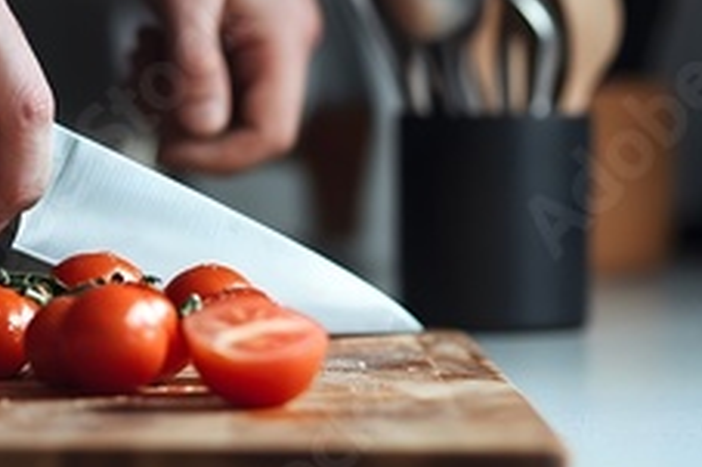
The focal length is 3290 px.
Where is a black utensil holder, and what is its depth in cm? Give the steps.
Location: (496, 221)
Endpoints: (487, 115), (502, 329)
Span in the image = √((502 - 487)² + (329 - 115)²) = 215 px
True span ≈ 10.2 cm
Distance from the camera = focal length × true span / span in the image = 3290 × 10.2 / 215 = 156.1 cm
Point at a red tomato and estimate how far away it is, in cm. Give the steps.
Location: (255, 351)
Endpoints: (184, 332), (323, 363)
Span in the image = √((323 - 184)² + (363 - 332)²) = 142 px
True span ≈ 5.2 cm
Distance from the camera = focal length × true span / span in the image = 3290 × 5.2 / 142 = 120.5 cm
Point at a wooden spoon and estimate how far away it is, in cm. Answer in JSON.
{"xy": [586, 13], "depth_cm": 171.0}
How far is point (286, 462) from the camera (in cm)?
114.5
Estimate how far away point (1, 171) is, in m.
1.291
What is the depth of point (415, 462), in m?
1.149
